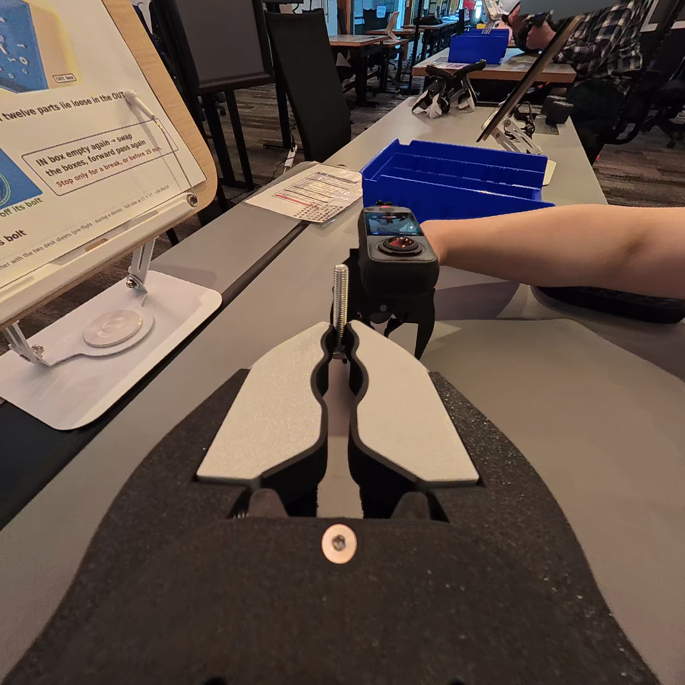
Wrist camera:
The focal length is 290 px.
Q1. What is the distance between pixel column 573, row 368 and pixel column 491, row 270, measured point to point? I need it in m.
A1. 0.145 m.

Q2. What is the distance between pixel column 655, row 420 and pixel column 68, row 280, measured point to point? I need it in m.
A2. 0.534 m.

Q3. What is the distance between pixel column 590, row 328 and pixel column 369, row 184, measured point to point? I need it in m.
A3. 0.372 m.

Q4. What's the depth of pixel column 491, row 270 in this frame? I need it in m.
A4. 0.340 m.

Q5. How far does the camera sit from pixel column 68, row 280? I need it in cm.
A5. 21.0 cm.

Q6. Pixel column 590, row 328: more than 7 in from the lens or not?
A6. Yes.

